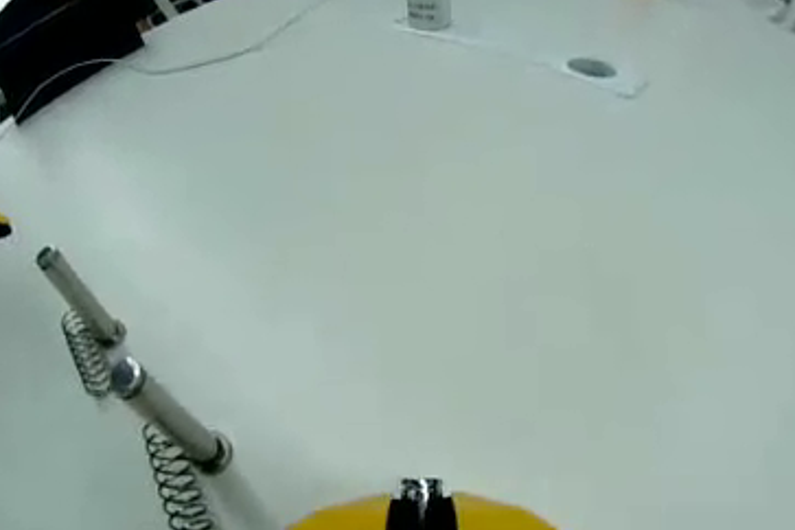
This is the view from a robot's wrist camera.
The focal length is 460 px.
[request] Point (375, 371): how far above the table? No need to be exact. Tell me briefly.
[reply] Its height is 0 cm.
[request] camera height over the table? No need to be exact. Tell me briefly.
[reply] The camera is at 15 cm.
